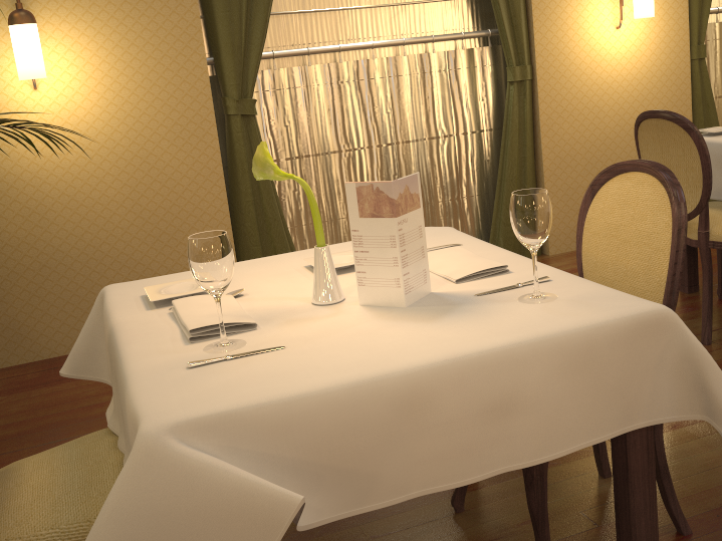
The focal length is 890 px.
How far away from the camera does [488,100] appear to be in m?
5.14

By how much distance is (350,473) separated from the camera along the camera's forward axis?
1549 millimetres

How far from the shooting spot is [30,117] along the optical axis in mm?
4212

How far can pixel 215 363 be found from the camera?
1.70 m

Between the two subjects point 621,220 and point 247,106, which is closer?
point 621,220

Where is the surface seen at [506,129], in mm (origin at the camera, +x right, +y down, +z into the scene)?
(841, -812, 5082)

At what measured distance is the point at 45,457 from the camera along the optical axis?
6.68 ft

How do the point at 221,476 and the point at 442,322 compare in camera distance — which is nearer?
the point at 221,476

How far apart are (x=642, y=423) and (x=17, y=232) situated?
337cm

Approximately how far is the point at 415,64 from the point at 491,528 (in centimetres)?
315

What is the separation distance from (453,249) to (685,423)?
117cm

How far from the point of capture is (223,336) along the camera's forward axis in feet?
5.85

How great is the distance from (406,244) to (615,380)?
52 centimetres

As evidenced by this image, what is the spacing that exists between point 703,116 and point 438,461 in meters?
4.54

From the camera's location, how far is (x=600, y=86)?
16.9 ft

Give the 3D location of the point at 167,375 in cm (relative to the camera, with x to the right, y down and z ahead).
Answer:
(-35, 19, 166)

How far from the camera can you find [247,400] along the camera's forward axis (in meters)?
1.49

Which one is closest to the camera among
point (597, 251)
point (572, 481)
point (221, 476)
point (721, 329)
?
point (221, 476)

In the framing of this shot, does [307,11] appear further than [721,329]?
Yes

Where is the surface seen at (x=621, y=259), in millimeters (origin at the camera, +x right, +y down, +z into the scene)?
(676, -28, 2279)

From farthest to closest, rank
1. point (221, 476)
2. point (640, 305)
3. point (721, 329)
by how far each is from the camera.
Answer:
point (721, 329) → point (640, 305) → point (221, 476)

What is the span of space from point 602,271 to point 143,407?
1.33 metres

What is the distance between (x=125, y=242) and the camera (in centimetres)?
446
